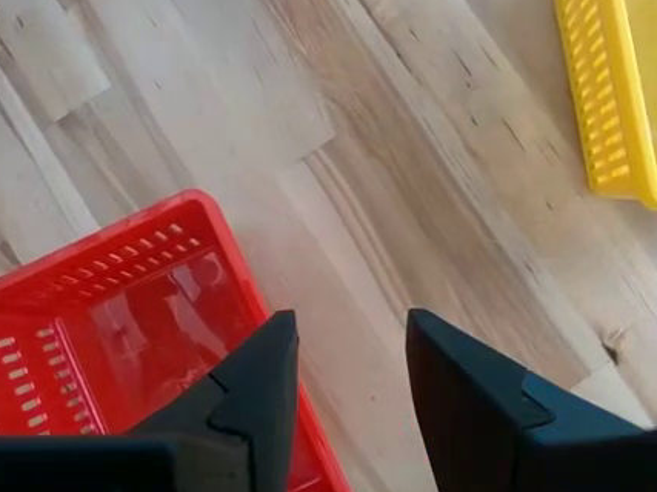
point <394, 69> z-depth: 263 millimetres
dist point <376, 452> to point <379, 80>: 190 millimetres
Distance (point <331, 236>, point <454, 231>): 63 millimetres
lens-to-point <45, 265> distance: 182 millimetres
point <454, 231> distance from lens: 258 millimetres
